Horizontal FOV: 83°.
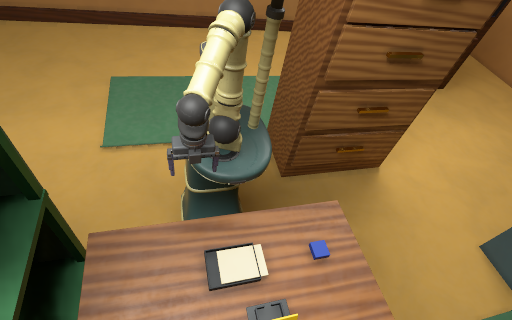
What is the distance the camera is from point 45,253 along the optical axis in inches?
42.82

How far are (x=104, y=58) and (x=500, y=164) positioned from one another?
4.009 metres

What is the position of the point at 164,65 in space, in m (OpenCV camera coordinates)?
(-0.943, -0.974, 2.995)

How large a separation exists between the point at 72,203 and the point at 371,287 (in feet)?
5.895

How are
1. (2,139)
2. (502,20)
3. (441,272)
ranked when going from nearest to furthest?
(2,139) → (441,272) → (502,20)

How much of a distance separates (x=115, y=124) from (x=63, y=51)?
1.243 m

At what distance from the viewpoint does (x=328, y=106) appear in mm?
1754

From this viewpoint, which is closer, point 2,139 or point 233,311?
point 2,139

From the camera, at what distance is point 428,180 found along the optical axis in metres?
2.494

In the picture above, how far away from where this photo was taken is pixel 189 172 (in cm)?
134.3

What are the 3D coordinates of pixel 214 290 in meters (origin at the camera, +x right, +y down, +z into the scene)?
(-0.139, 0.437, 0.973)

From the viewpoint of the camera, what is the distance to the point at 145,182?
204.8 cm

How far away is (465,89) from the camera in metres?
3.648

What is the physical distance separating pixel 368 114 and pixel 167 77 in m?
1.926

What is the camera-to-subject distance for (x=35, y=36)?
2.979 m

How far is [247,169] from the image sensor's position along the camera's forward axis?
43.12 inches

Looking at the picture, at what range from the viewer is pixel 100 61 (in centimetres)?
287.4

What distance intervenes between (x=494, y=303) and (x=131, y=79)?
10.815 ft

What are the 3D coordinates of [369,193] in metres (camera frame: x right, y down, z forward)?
(0.897, 0.265, 2.298)

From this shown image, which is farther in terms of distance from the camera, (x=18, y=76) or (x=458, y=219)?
(x=18, y=76)

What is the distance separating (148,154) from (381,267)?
1828 millimetres

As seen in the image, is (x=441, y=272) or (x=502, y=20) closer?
(x=441, y=272)

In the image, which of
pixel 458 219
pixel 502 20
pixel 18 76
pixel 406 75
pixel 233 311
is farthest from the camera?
pixel 502 20
